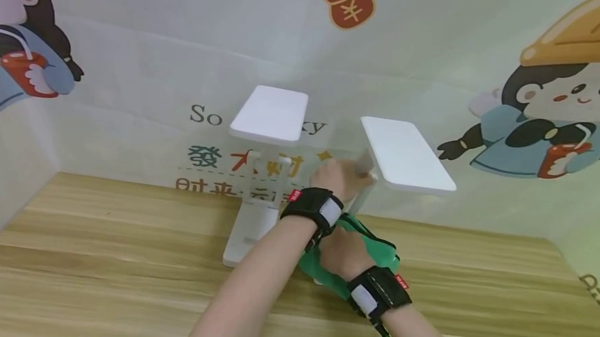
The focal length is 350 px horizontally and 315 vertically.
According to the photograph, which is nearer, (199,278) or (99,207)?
(199,278)

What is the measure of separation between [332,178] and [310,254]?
150 mm

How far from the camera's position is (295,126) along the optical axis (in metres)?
0.375

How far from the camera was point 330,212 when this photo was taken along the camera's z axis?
1.390ft

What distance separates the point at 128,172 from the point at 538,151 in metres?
0.711

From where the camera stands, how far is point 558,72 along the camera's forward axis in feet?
1.578

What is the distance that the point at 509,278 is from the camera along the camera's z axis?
0.666 metres

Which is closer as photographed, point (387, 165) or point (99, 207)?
point (387, 165)

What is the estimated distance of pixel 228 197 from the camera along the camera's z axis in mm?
692

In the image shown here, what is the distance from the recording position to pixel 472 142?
1.873ft

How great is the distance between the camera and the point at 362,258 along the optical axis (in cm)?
48.1

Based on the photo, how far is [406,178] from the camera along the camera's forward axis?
353mm

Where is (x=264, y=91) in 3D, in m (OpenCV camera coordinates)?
(-0.045, -0.109, 0.442)

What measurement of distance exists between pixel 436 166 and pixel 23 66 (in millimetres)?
594

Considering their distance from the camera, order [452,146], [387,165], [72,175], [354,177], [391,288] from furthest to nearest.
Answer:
[72,175] → [452,146] → [354,177] → [391,288] → [387,165]

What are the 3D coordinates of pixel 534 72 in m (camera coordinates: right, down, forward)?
(0.307, -0.142, 0.485)

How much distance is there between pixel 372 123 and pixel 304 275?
29.6 cm

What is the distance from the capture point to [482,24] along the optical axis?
0.440 m

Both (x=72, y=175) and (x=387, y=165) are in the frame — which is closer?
(x=387, y=165)

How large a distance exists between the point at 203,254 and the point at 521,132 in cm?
54.0

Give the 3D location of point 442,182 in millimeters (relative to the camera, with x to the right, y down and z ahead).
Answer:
(138, 15, 359)

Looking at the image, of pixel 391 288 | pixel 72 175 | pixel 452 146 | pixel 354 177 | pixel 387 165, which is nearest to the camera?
pixel 387 165

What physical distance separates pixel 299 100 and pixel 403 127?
0.438ft
